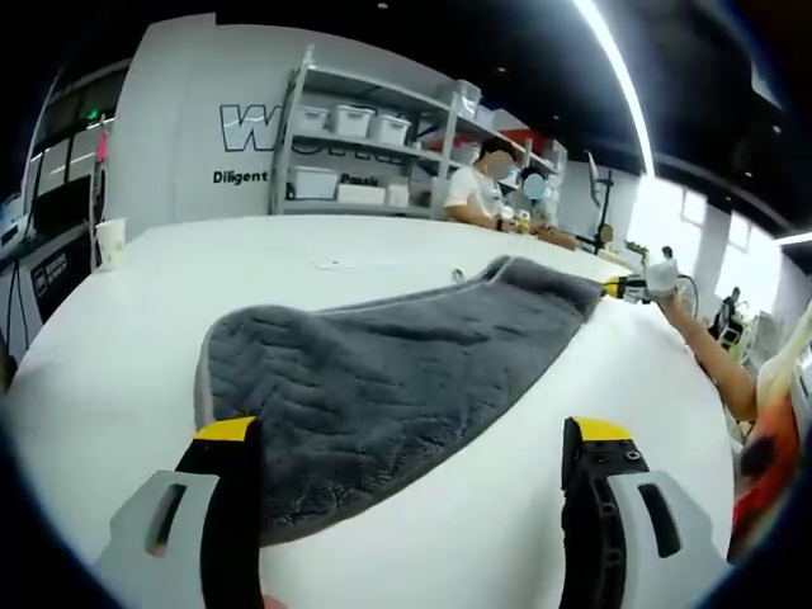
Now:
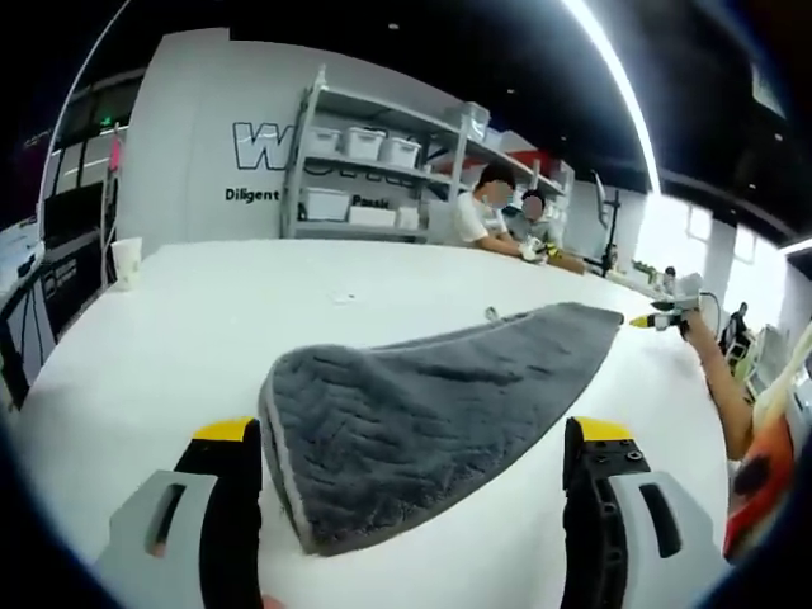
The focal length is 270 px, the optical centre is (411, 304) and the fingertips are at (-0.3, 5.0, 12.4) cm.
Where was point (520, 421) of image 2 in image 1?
[487, 385]
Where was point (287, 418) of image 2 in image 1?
[219, 385]
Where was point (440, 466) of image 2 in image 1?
[386, 439]
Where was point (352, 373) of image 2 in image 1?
[291, 333]
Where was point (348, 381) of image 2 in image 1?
[287, 341]
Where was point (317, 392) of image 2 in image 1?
[254, 356]
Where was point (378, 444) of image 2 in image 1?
[314, 412]
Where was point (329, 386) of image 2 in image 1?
[266, 348]
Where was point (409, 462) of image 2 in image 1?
[349, 433]
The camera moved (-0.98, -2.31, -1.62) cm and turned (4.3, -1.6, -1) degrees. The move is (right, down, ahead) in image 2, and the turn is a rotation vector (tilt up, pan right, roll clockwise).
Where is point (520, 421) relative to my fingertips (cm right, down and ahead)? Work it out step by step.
In image 1: (487, 385)
Lens distortion: too large to triangulate
Depth: about 19.4 cm
Right of the camera: about 9.0 cm
Down from the camera: about 9.7 cm
From the fingertips = (right, down, depth) - fingertips = (9.0, 9.7, 19.4) - (-0.3, 5.0, 12.4) = (9.3, 4.7, 7.0) cm
Between the fingers? no
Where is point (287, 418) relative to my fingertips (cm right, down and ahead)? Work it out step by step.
In image 1: (219, 385)
Lens distortion: too large to triangulate
Depth: about 15.6 cm
Right of the camera: about -8.4 cm
Down from the camera: about 7.7 cm
From the fingertips = (right, down, depth) - fingertips = (-8.4, 7.7, 15.6) - (-0.3, 5.0, 12.4) = (-8.1, 2.7, 3.2) cm
Between the fingers? no
